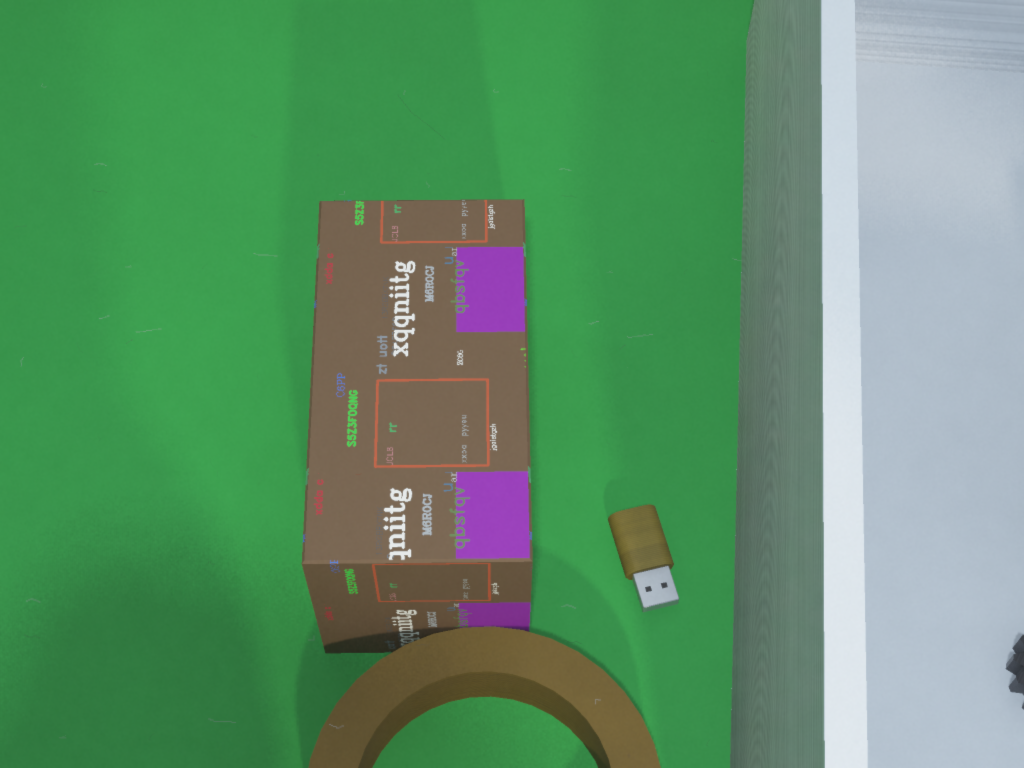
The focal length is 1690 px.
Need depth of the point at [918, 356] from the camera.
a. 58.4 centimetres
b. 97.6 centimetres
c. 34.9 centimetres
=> a
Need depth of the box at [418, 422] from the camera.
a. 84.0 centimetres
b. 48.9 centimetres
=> b
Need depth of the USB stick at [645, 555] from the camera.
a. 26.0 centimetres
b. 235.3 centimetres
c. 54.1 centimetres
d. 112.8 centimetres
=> c
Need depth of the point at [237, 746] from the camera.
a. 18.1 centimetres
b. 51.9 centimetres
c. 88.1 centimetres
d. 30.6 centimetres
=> b
